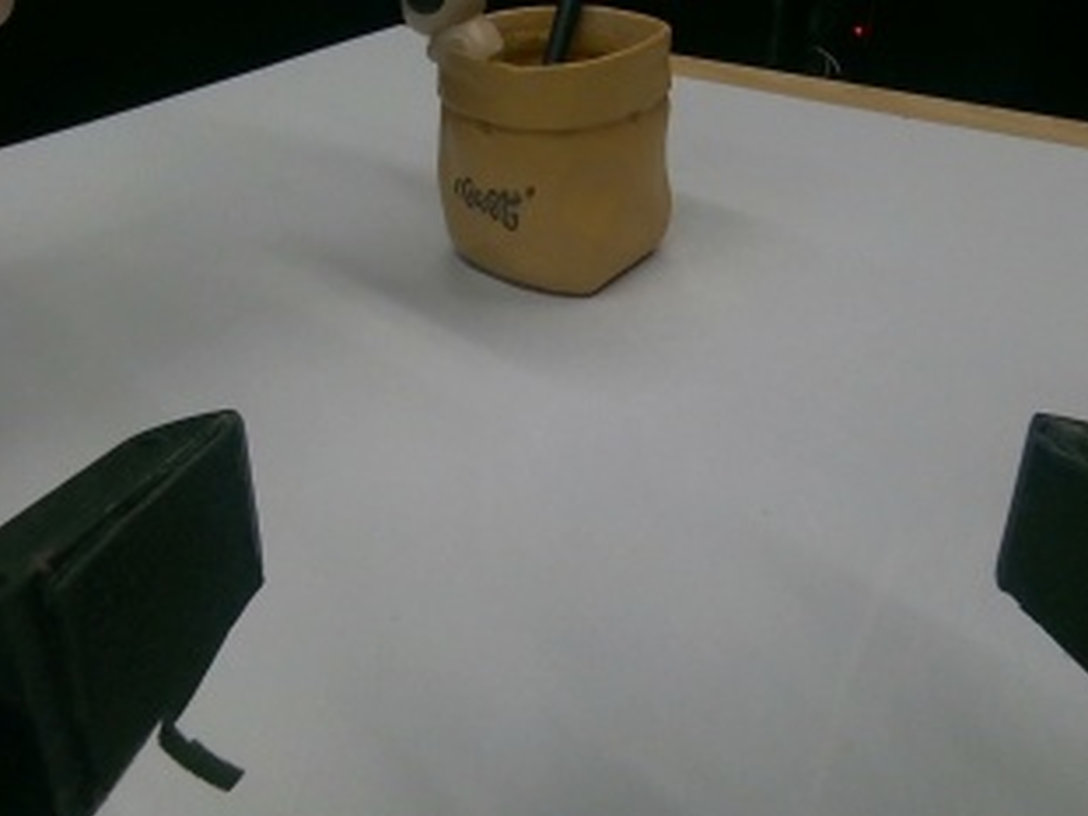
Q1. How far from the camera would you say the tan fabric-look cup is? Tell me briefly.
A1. Depth: 0.237m.

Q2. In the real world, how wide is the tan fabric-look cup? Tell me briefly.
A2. It's about 0.074m across.

